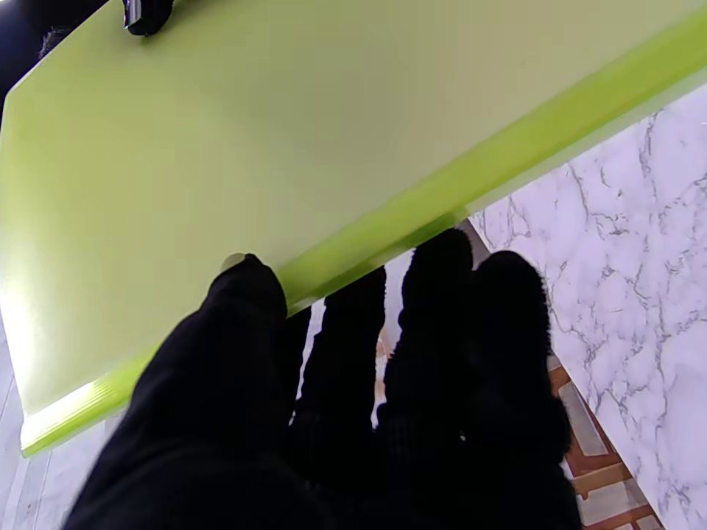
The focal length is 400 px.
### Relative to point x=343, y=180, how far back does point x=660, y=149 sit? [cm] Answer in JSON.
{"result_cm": 17.4}

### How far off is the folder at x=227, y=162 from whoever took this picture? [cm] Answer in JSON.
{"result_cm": 14.3}

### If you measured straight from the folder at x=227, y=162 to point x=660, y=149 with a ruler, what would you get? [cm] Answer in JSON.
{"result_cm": 29.9}

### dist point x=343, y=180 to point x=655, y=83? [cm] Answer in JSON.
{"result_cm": 7.5}

